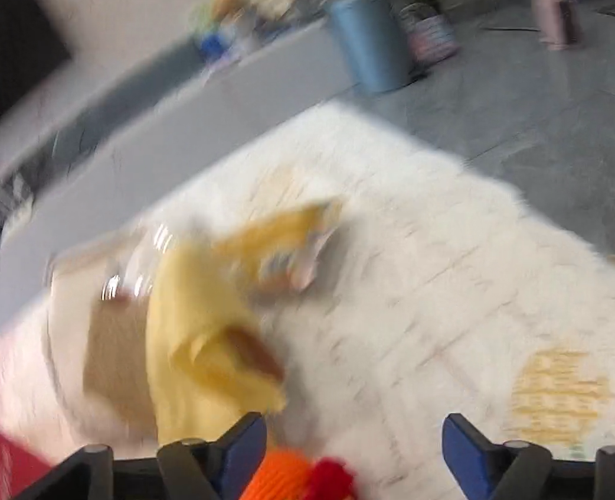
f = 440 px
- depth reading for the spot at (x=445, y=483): 0.16 m.
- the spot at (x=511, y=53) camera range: 1.37 m.
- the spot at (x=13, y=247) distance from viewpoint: 1.48 m.
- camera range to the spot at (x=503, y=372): 0.19 m.
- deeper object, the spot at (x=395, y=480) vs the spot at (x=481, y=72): The spot at (x=481, y=72).
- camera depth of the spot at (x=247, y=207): 0.41 m.
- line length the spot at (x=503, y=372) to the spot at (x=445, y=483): 0.06 m.
